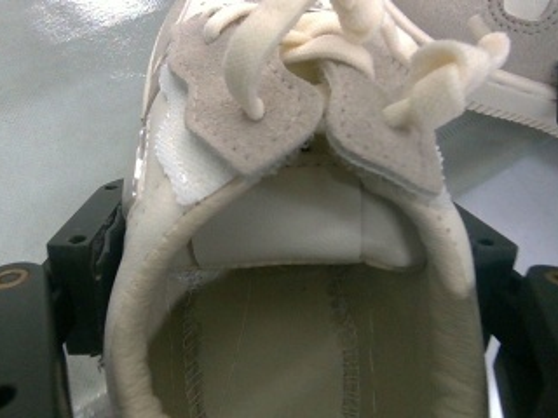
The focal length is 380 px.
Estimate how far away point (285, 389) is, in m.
0.096
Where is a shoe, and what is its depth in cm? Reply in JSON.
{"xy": [293, 310], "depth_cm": 9.9}
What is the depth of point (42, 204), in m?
0.139
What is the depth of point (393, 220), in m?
0.070
